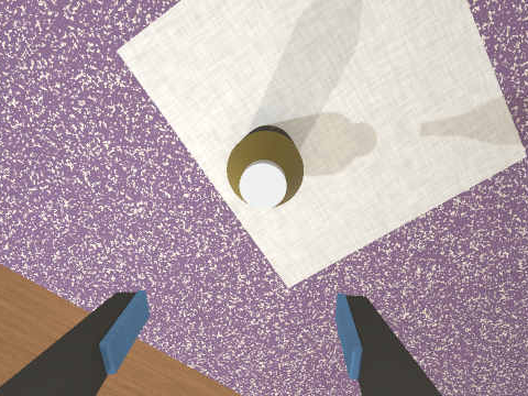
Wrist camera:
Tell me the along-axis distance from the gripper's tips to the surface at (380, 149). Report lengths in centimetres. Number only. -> 27.0
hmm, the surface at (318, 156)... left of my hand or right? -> right
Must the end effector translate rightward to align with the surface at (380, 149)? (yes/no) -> yes
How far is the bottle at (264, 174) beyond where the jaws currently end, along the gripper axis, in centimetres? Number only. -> 11.3
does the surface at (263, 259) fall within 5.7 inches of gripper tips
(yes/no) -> no
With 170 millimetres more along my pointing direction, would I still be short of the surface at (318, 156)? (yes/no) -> yes
